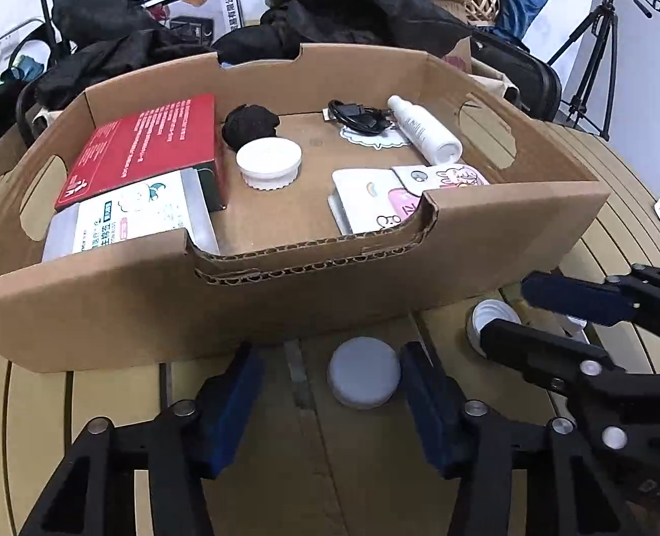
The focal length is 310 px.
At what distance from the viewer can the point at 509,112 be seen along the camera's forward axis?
0.531ft

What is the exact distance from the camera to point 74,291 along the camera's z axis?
66 mm

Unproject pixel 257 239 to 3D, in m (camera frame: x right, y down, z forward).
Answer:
(-0.037, -0.015, 0.157)

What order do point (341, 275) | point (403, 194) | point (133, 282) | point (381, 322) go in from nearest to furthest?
point (133, 282), point (341, 275), point (381, 322), point (403, 194)

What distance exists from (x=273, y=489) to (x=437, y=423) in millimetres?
66

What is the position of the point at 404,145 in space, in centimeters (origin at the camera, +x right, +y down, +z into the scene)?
(5.8, -9.5, 22.5)

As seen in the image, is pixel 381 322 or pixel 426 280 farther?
pixel 381 322

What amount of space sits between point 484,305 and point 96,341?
16.5cm

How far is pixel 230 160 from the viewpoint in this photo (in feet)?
0.648

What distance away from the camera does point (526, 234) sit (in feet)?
0.361

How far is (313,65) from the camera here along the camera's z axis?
0.214 m

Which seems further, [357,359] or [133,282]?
[357,359]

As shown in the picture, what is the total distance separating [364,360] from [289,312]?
0.035 metres

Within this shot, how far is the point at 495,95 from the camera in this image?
17.1 centimetres

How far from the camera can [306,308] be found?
0.107 meters

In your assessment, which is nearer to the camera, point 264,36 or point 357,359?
point 357,359

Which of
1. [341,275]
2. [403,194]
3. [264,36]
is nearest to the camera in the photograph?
[341,275]

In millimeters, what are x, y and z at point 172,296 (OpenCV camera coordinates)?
(-45, 8, 81)

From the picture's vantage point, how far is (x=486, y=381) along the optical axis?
4.79 inches

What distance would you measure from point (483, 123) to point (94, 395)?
397 millimetres

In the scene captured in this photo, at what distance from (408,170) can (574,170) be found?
99 millimetres

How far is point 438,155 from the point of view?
195 mm

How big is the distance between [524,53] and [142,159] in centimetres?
53.4
